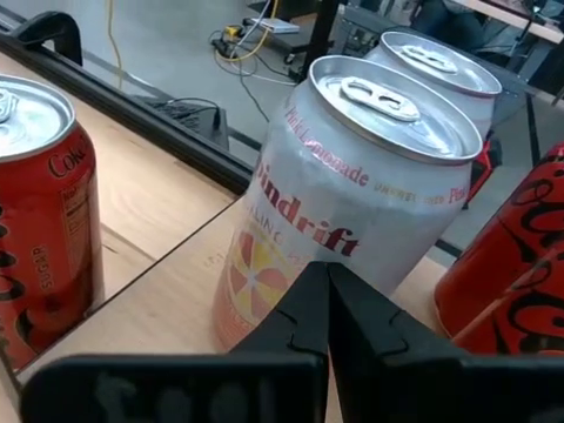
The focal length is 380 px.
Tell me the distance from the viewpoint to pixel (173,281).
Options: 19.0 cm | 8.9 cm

19.0 cm

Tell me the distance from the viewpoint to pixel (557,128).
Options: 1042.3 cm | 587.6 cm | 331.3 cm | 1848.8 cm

331.3 cm

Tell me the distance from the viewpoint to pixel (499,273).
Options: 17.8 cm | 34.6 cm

17.8 cm

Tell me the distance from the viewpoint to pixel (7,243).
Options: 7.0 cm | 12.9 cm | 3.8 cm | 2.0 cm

12.9 cm

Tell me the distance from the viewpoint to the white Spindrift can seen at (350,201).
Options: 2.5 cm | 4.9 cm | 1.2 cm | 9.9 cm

9.9 cm

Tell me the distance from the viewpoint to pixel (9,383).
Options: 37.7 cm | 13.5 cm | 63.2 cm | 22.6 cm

13.5 cm

